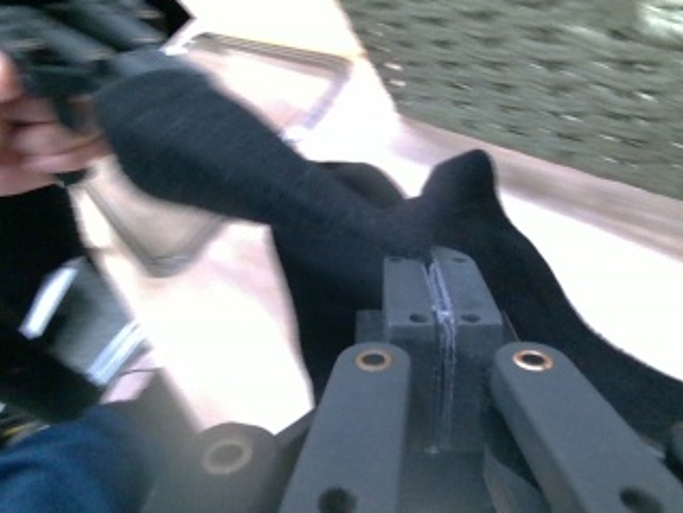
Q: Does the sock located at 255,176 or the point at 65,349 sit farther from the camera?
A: the point at 65,349
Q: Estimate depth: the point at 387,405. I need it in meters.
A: 0.06 meters
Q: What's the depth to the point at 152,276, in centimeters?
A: 32 centimeters
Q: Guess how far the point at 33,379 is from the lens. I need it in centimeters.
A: 51 centimeters
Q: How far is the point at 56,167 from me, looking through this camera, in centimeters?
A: 26 centimeters
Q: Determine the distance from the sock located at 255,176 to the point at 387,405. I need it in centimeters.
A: 11 centimeters
